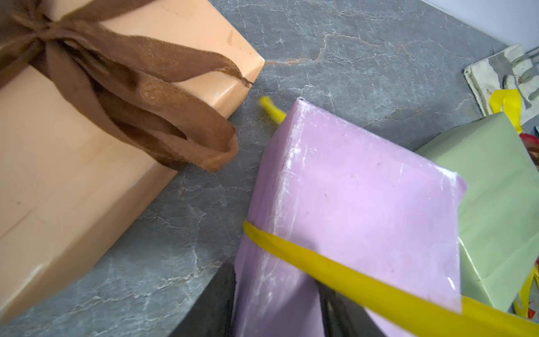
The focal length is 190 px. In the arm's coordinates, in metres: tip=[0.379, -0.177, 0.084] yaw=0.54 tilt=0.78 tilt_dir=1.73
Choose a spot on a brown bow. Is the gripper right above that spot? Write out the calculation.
Brown bow: pixel (113, 73)
Going straight down, the gripper lands at: (272, 273)
Error right in the picture ≈ -0.079 m
Error up in the picture ≈ 0.088 m
Picture right, in the arm's axes = (cos(yaw), sin(yaw)) = (cos(0.54), sin(0.54)) = (0.858, 0.514)
Picture up, in the arm's axes = (-sin(yaw), cos(yaw)) = (-0.514, 0.858)
Move = error right · picture right + error up · picture up = -0.079 · (0.858, 0.514) + 0.088 · (-0.514, 0.858) = (-0.113, 0.035) m
Target = tip + move = (0.379, -0.177) + (-0.113, 0.035) = (0.266, -0.142) m
Distance to move = √((-0.113)² + 0.035²) = 0.118 m
Lined up (within 0.02 m)? 0.118 ≥ 0.02, so no
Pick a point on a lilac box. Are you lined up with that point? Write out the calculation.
Lilac box: pixel (349, 195)
Going straight down, the gripper lands at: (272, 273)
Error right in the picture ≈ 0.038 m
Error up in the picture ≈ 0.036 m
Picture right, in the arm's axes = (cos(yaw), sin(yaw)) = (cos(0.54), sin(0.54)) = (0.858, 0.514)
Picture up, in the arm's axes = (-sin(yaw), cos(yaw)) = (-0.514, 0.858)
Move = error right · picture right + error up · picture up = 0.038 · (0.858, 0.514) + 0.036 · (-0.514, 0.858) = (0.014, 0.050) m
Target = tip + move = (0.379, -0.177) + (0.014, 0.050) = (0.393, -0.127) m
Distance to move = √(0.014² + 0.050²) = 0.052 m
Lined up (within 0.02 m)? 0.052 ≥ 0.02, so no
